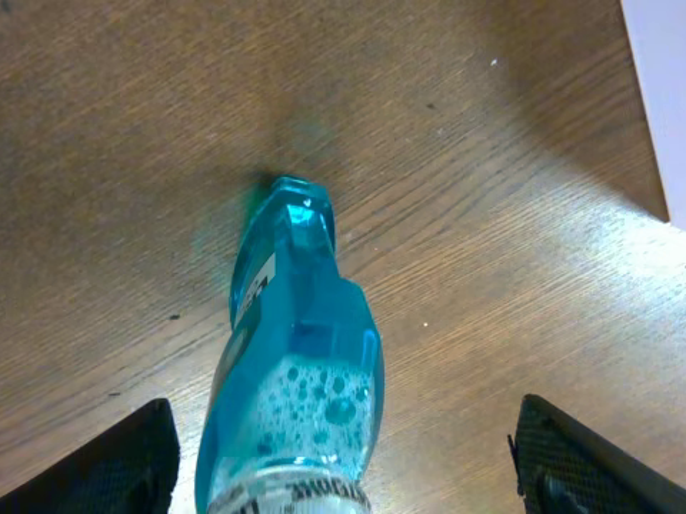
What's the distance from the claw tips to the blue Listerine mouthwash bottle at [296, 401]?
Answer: Looks like 0.01 metres.
